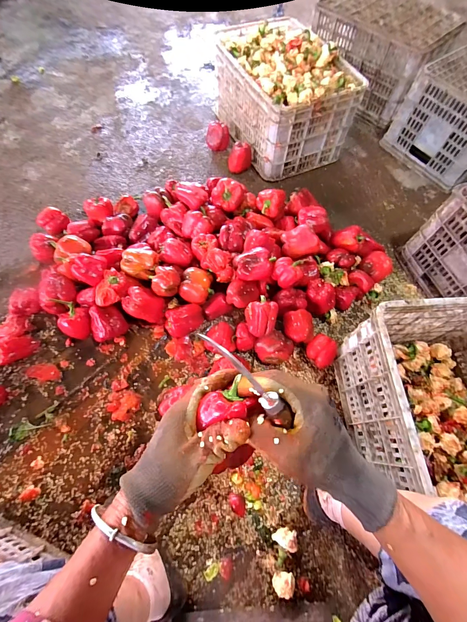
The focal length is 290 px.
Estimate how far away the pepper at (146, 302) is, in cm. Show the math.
Endpoints: (121, 299), (164, 314)
Physical size: about 12.2 cm
Apparent size = sqrt((164 - 121)^2 + (314 - 299)^2) = 46 px
Depth = focal length * physical size / apparent size = 290 * 12.2 / 46 = 76.9 cm
